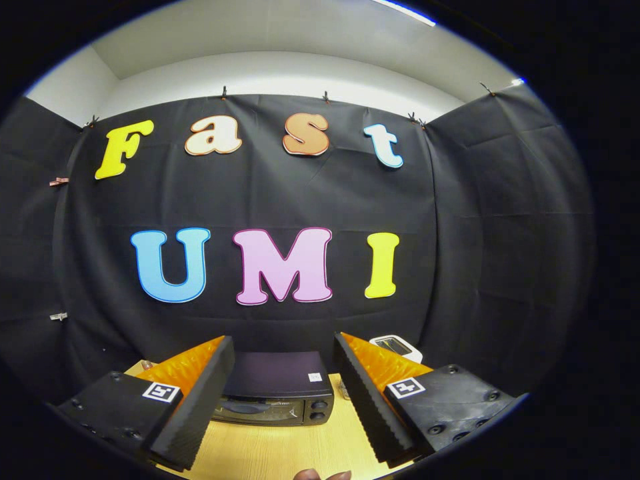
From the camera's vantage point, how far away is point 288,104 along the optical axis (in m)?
0.82

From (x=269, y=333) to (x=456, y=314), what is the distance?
899 mm

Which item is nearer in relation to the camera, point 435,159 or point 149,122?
point 149,122

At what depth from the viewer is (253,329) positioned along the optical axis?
27.76 inches

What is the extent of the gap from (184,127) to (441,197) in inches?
50.35

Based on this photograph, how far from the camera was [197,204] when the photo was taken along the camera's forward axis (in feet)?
2.26

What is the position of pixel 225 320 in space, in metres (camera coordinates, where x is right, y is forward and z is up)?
(-0.336, 0.682, -0.342)

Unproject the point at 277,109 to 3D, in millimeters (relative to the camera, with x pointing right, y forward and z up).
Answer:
(-167, 801, 699)

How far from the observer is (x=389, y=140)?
0.92 m

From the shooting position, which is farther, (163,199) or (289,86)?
(289,86)

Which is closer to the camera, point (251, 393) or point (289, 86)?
point (251, 393)

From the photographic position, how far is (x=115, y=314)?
53.1 cm

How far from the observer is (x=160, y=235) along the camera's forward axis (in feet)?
2.10

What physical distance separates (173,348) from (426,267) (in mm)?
1184

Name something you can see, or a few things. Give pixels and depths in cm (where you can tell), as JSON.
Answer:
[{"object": "black toaster oven", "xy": [279, 397], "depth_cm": 33.3}, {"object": "wooden table", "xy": [279, 450]}]

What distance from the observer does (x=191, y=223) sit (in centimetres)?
67.9

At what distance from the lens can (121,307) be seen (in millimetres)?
551

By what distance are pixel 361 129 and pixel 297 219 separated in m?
0.62
